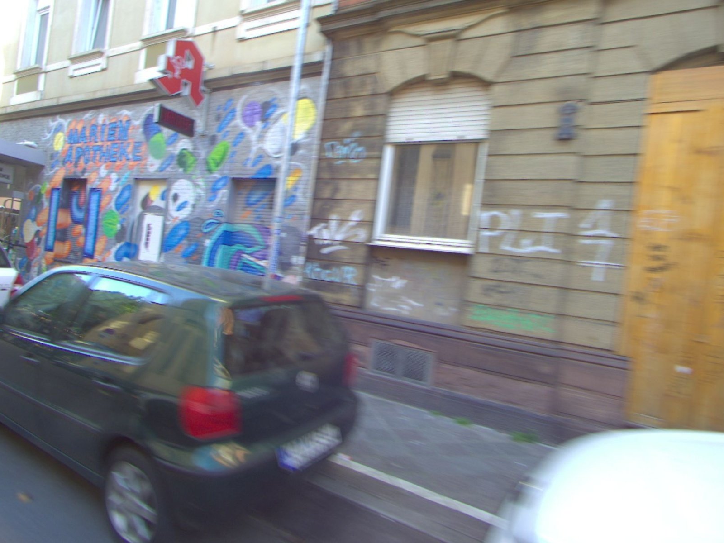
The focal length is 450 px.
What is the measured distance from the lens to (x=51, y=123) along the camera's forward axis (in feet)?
33.6

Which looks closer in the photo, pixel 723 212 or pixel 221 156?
pixel 723 212

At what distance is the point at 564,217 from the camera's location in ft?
15.5

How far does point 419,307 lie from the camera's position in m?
5.50

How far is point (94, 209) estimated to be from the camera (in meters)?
9.07

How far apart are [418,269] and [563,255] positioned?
162 cm

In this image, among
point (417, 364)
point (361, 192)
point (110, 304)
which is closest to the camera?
point (110, 304)

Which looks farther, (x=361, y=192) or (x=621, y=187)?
(x=361, y=192)

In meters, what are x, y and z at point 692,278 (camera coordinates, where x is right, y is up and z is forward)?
(3.08, -0.06, 4.26)

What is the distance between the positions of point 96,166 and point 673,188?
9900 millimetres

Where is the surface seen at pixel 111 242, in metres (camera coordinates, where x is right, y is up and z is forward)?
(-4.97, 0.55, 8.74)

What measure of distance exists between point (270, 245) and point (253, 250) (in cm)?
46

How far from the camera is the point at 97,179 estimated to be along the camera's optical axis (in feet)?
29.9

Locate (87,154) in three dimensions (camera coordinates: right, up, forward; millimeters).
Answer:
(-5835, 2385, 9364)

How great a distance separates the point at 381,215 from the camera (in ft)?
19.4

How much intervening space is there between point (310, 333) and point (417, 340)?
244 centimetres

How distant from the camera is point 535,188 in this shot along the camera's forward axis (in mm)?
4880

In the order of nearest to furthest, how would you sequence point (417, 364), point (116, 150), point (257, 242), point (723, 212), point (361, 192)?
point (723, 212), point (417, 364), point (361, 192), point (257, 242), point (116, 150)

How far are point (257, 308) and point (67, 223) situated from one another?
9.61m

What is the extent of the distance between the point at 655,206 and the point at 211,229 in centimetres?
611

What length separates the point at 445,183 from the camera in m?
6.09

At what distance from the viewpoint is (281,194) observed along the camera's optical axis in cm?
619

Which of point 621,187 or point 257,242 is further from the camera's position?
point 257,242
